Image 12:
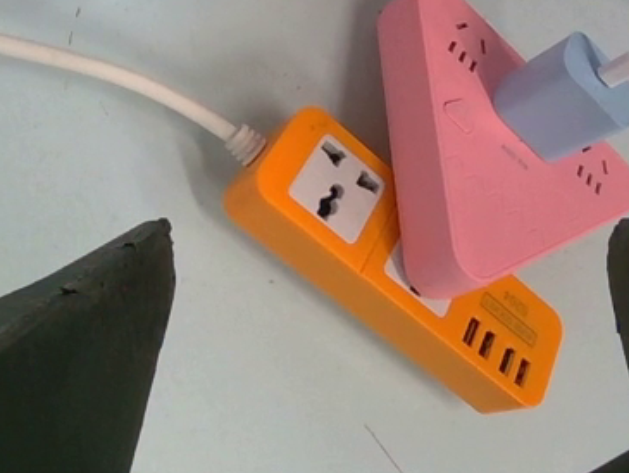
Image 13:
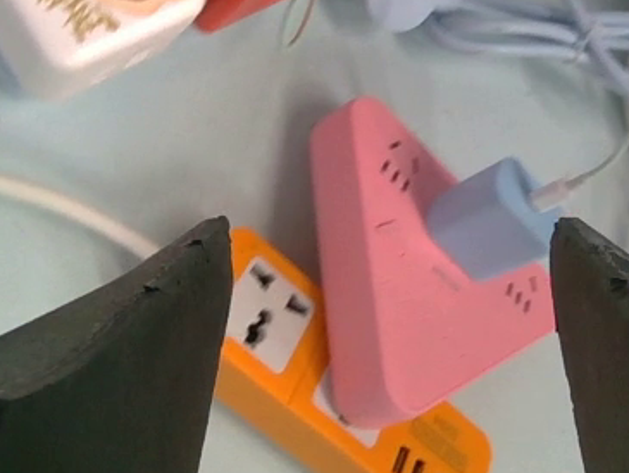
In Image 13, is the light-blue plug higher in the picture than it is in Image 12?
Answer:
No.
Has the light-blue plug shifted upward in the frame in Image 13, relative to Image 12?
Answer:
No.
